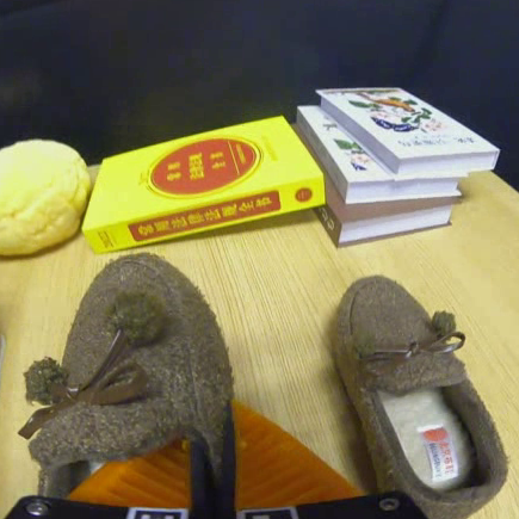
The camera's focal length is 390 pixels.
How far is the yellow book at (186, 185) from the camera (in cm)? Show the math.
Real size ≈ 27.1 cm
Edge pixels: (87, 207), (314, 157)
Apparent size = √((314 - 87)² + (207 - 157)²) = 232 px
Depth = focal length × real size / apparent size = 390 × 27.1 / 232 = 45.6 cm
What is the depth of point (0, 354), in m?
0.320
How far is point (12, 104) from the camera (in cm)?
57.1
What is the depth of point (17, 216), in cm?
38.5
